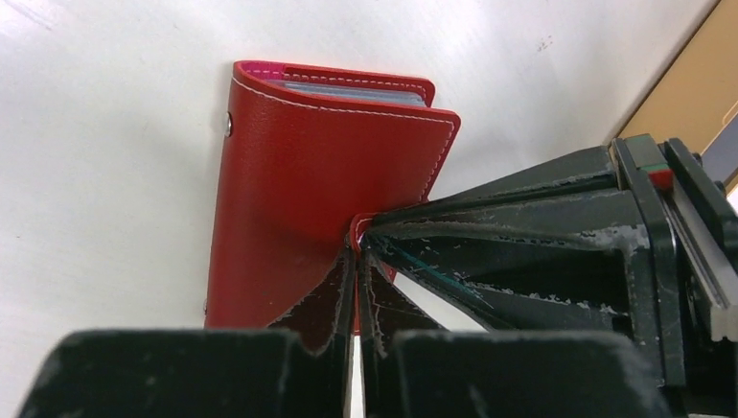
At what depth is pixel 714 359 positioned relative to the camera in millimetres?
106

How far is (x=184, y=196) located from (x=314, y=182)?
0.134ft

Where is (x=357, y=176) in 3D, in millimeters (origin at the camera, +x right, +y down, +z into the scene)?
(-4, -11, 136)

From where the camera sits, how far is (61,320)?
0.13 meters

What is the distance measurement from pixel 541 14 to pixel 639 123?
111 mm

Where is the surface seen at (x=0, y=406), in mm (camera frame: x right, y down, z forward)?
(-123, 66, 135)

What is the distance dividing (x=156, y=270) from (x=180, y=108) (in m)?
0.06

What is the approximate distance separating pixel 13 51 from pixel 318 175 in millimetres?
78

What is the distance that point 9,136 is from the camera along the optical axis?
0.317 feet

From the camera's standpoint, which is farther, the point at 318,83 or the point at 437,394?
the point at 318,83

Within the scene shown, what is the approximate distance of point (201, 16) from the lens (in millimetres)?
104

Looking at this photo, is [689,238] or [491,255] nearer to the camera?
[689,238]

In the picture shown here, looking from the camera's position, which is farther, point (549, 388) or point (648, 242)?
point (648, 242)

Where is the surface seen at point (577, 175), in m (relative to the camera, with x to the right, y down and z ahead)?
(0.063, -0.010, 0.126)

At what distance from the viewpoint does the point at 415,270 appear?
14.2 centimetres

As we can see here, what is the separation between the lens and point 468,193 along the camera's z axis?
0.14 m

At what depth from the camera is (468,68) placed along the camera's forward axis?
15.9cm

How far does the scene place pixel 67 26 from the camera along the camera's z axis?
0.09m

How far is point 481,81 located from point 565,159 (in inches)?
1.94

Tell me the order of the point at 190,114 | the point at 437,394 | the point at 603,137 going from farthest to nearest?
the point at 603,137
the point at 190,114
the point at 437,394

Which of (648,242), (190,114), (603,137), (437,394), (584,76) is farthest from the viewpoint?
(603,137)

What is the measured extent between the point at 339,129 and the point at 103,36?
0.205ft

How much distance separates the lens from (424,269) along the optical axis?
141mm
